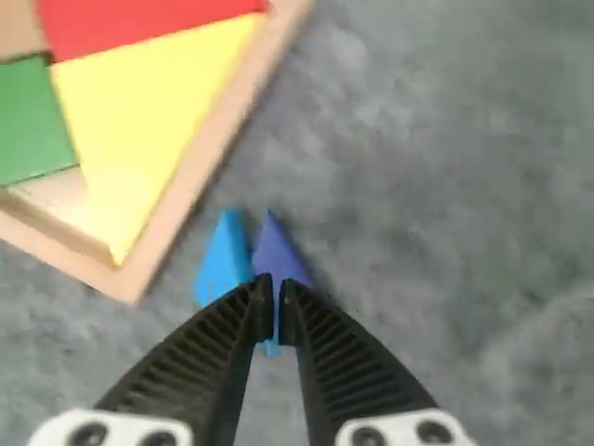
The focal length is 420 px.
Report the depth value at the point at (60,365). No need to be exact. roughly 17 cm
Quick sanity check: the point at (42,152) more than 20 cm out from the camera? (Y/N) N
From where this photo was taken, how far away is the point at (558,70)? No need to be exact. roughly 15 cm
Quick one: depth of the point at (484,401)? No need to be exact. roughly 18 cm
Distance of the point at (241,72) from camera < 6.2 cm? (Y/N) N
